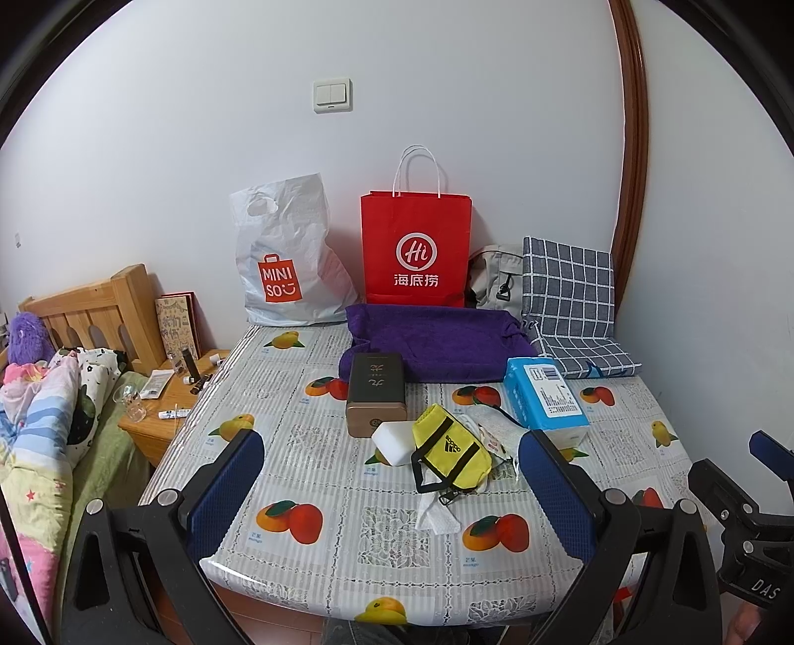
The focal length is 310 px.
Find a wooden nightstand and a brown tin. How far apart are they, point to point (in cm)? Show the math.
Wooden nightstand: at (164, 397), depth ~ 68.1 cm
Brown tin: at (376, 399), depth ~ 39.8 cm
Offset in the image plane ~ 63.1 cm
Depth offset = 68.1 - 39.8 = 28.3 cm
Straight-line distance = sqrt(offset in the image plane**2 + depth offset**2) = sqrt(63.1**2 + 28.3**2) = 69.2 cm
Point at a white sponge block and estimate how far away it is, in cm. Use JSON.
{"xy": [394, 441], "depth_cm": 34.1}
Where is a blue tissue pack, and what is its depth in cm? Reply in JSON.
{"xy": [546, 399], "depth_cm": 39.8}
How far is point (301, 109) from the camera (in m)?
0.54
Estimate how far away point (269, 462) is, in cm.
37.2
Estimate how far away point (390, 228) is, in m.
0.59
